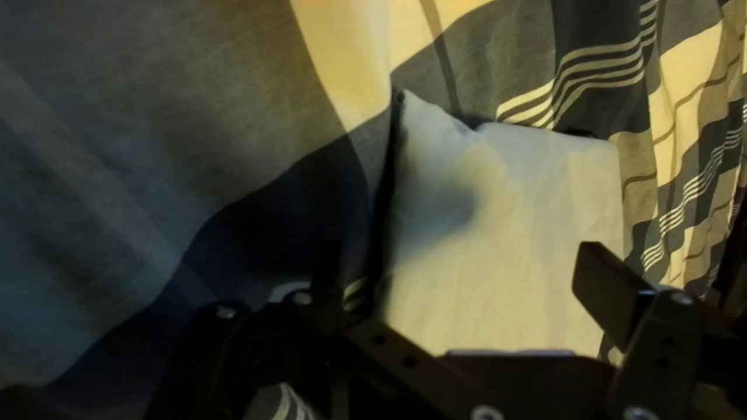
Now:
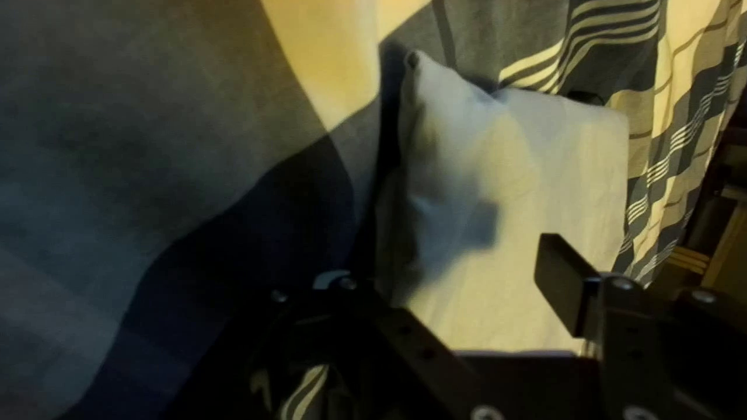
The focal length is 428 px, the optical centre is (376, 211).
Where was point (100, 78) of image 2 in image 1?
[189, 75]
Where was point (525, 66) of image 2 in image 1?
[521, 102]
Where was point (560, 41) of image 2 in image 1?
[550, 81]
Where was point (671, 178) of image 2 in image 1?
[689, 229]
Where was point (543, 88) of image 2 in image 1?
[537, 123]
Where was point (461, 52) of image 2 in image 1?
[461, 85]
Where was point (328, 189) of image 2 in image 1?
[345, 182]
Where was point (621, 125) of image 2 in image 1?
[611, 156]
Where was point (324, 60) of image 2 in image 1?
[345, 78]
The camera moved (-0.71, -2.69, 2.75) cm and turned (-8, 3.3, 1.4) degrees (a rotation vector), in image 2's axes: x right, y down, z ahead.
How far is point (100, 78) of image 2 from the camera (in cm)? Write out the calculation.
Same point in image 1: (189, 75)
Lens distortion: small
With the camera's turn undone = (189, 75) rotated by (8, -3.3, -1.4) degrees = (143, 6)
Disparity in y = 6 - 78 = -72 px
Pixels from centre = 6 - 211 = -205 px
Depth = (focal length * move down - pixels from centre * move ahead) / disparity = (428 * (-2.69) - (-205) * 2.75) / (-72) = (-1151.32 - (-563.75)) / (-72) = -587.57 / (-72) = 8.2 cm
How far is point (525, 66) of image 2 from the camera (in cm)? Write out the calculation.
Same point in image 1: (521, 102)
Lens distortion: small
With the camera's turn undone = (521, 102) rotated by (8, -3.3, -1.4) degrees = (497, 35)
Disparity in y = 35 - 66 = -31 px
Pixels from centre = 35 - 211 = -176 px
Depth = (focal length * move down - pixels from centre * move ahead) / disparity = (428 * (-2.69) - (-176) * 2.75) / (-31) = (-1151.32 - (-484)) / (-31) = -667.32 / (-31) = 21.5 cm
